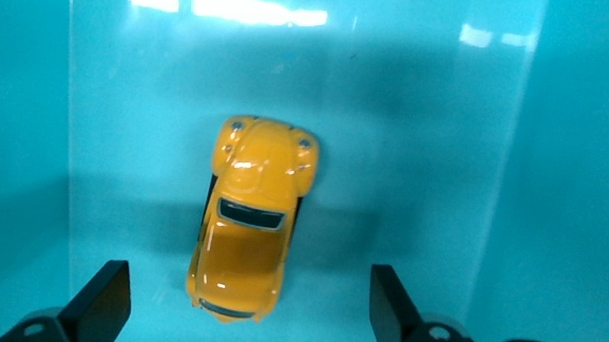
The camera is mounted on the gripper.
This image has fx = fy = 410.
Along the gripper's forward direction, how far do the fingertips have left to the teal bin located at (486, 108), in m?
~0.036m
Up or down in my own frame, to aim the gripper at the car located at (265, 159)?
up
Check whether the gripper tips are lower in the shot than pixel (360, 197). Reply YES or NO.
YES
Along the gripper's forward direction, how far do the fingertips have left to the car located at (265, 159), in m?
~0.017m
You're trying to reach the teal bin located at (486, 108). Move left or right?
right
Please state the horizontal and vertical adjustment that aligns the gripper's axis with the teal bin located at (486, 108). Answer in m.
right by 0.110m / up by 0.071m
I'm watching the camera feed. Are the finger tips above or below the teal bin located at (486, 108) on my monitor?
below
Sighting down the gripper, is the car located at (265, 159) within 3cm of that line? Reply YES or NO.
NO
